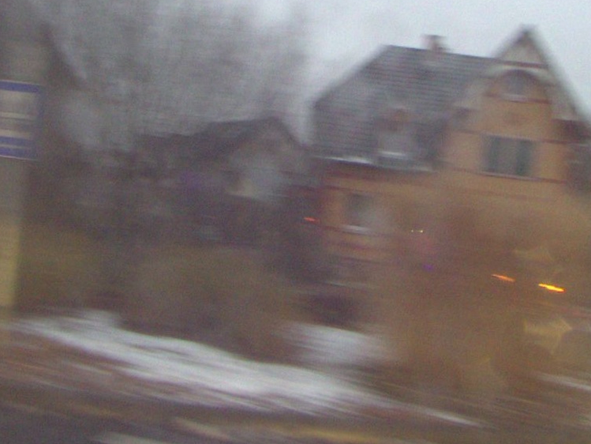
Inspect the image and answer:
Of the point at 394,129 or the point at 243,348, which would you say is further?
the point at 394,129

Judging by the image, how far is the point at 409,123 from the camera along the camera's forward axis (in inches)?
1200

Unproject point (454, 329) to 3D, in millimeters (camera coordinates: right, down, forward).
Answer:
(1460, 942, 7146)

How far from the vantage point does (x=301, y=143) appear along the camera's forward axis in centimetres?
1513

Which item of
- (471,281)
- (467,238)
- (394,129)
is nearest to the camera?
(471,281)

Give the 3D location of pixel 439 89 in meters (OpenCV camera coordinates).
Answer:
(6.16, -5.43, 33.54)

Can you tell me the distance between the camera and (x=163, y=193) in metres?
13.4

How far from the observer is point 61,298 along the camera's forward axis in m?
9.80

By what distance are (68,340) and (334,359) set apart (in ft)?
9.04

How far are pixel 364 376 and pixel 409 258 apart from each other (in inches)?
45.8

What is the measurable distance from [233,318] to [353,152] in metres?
22.6

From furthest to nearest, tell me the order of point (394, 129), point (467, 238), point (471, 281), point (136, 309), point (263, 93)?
point (394, 129)
point (263, 93)
point (136, 309)
point (467, 238)
point (471, 281)

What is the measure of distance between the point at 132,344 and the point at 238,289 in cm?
185

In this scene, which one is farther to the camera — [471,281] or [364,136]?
[364,136]

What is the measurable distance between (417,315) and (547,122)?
2509 cm

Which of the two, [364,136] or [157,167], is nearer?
[157,167]

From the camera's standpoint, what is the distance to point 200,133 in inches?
478

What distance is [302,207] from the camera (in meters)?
13.9

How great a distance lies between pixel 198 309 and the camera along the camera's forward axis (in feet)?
29.5

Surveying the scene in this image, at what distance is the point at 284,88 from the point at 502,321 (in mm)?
8095

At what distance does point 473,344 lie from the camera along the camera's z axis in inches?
279

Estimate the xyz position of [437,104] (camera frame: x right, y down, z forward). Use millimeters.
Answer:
(5957, -4705, 32822)

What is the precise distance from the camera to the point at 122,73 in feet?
40.3
